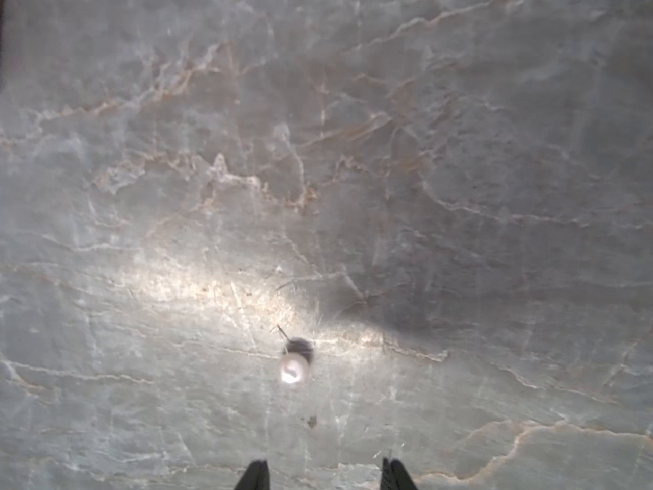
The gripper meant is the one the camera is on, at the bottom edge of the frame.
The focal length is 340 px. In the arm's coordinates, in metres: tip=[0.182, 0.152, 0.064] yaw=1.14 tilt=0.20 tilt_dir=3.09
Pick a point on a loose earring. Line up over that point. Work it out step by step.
Loose earring: at (295, 369)
Spot straight below the gripper: (333, 377)
Offset right in the image ≈ -0.015 m
Offset up in the image ≈ 0.008 m
Image right, in the arm's axes = (cos(yaw), sin(yaw)) = (cos(1.14), sin(1.14)) = (0.418, 0.909)
Image up, in the arm's axes = (-sin(yaw), cos(yaw)) = (-0.909, 0.418)
Move = offset right · image right + offset up · image up = -0.015 · (0.418, 0.909) + 0.008 · (-0.909, 0.418) = (-0.014, -0.010) m
New position = tip + move = (0.182, 0.152) + (-0.014, -0.010) = (0.168, 0.142) m
Length of the move = √((-0.014)² + (-0.010)²) = 0.017 m
Lined up before moving (within 0.02 m)? 0.017 < 0.02, so yes
